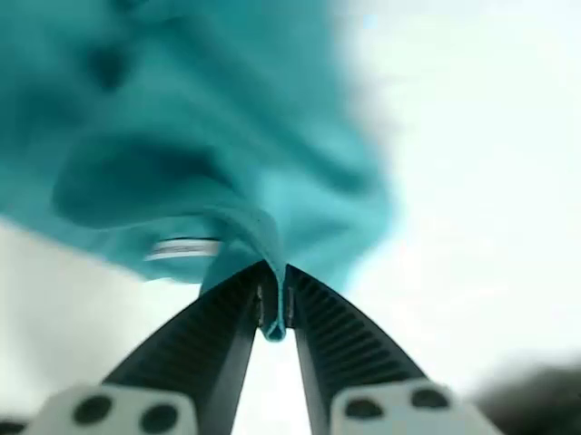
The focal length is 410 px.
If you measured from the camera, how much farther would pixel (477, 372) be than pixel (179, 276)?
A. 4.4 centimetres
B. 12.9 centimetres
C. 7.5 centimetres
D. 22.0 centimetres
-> A.
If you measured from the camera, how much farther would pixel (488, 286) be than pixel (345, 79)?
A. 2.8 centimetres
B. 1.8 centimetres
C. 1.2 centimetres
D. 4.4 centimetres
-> D.
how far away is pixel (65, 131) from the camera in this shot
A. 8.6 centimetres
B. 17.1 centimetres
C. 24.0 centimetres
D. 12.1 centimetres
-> B.
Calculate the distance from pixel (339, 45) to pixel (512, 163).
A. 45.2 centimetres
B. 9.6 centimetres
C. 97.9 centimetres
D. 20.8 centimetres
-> B.
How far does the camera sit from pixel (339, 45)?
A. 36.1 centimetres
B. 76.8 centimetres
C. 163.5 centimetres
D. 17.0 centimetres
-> D.
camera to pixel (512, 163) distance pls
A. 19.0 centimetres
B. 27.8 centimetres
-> A.
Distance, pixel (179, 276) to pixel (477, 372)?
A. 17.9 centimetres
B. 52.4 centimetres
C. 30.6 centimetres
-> A.
